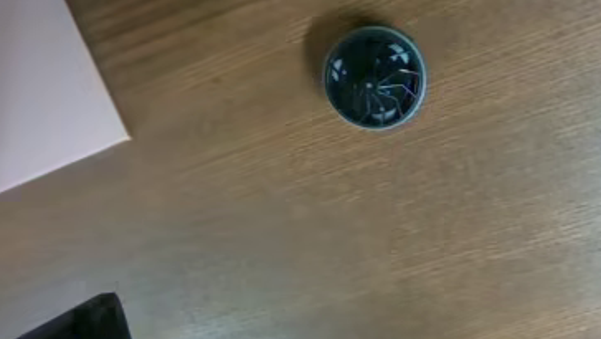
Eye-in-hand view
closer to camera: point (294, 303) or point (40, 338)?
point (40, 338)
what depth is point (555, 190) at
27.7 centimeters
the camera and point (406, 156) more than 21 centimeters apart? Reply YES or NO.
YES
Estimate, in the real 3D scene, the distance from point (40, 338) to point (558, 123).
25.4 centimeters
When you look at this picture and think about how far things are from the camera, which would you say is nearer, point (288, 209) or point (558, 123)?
point (558, 123)
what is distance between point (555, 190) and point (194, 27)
22.0 centimeters
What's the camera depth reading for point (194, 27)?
30.6 centimeters
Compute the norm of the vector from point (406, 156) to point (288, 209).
7.8 centimeters
